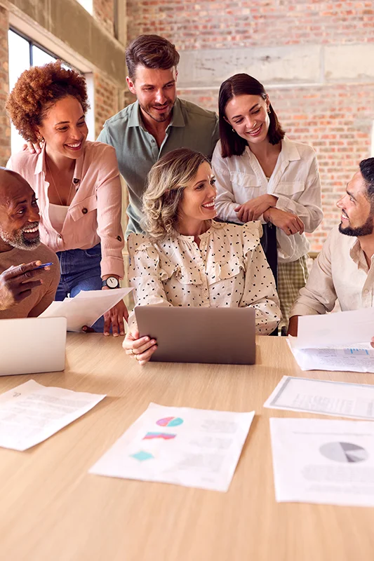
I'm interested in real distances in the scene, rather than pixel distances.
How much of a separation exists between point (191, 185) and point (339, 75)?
476 centimetres

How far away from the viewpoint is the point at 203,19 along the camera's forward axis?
21.1ft

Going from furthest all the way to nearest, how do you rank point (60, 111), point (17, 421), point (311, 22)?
point (311, 22) → point (60, 111) → point (17, 421)

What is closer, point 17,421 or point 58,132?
point 17,421

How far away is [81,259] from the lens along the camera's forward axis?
7.95 feet

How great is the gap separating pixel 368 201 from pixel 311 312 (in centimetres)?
49

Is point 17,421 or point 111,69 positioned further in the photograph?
point 111,69

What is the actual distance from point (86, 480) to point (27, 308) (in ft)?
3.72

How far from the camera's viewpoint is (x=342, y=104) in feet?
20.6

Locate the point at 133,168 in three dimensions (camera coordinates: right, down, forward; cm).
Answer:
(-27, -57, 282)

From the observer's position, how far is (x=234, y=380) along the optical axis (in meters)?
1.43

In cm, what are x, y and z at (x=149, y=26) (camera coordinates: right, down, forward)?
(-45, -304, 661)

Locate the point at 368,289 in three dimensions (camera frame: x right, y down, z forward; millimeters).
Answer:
(705, 37, 2152)

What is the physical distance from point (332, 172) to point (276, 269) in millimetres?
4251

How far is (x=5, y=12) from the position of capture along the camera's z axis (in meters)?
4.09

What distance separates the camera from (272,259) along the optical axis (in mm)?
2592

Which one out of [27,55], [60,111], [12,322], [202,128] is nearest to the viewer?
[12,322]

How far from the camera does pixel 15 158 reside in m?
2.29

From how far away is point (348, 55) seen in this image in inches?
244

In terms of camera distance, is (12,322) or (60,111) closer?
(12,322)

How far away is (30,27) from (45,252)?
3.28 meters

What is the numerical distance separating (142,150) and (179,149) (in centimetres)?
54

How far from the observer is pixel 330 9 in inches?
244
